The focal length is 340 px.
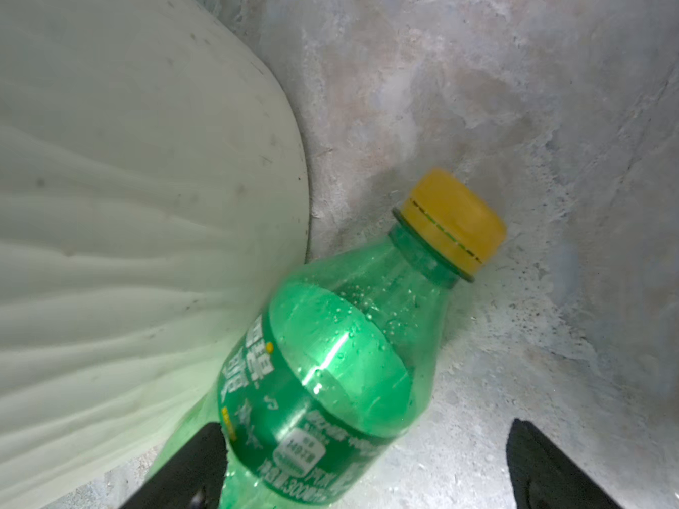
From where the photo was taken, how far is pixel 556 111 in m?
0.115

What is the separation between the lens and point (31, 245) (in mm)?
73

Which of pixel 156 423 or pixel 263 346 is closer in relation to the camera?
pixel 263 346

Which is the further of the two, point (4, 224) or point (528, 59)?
point (528, 59)

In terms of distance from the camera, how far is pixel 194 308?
4.43 inches

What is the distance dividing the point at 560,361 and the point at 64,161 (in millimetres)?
147

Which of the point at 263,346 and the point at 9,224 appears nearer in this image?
the point at 9,224

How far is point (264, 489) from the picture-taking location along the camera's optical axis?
3.88 inches

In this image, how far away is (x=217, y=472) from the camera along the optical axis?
0.095m

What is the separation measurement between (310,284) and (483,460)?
89mm

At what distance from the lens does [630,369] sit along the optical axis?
10.2cm

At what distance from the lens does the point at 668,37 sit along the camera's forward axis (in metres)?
0.099

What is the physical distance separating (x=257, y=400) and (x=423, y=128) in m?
0.113

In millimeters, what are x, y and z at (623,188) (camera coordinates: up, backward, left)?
(20, -104, -93)

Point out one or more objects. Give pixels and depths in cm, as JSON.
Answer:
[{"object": "green bottle", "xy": [328, 367], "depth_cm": 9.3}, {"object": "smooth yellow cap", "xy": [451, 226], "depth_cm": 9.3}]

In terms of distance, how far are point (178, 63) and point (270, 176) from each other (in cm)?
4.6

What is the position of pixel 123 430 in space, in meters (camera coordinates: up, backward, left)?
(-0.051, -0.113, 0.066)

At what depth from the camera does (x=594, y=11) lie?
11.0 centimetres
